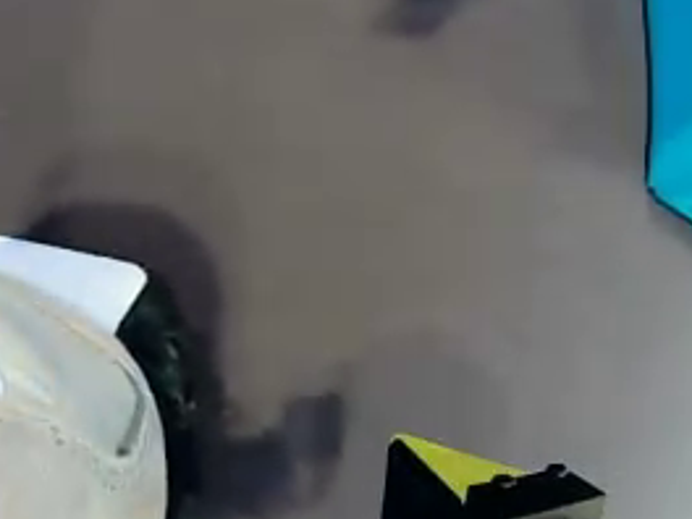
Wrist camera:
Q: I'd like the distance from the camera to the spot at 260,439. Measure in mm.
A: About 169mm
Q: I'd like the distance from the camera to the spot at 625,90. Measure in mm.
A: About 236mm
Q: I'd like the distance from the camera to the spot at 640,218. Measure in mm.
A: About 237mm
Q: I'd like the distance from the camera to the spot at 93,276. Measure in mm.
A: About 135mm
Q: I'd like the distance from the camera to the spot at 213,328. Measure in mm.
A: About 164mm
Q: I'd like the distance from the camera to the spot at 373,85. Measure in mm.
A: About 185mm
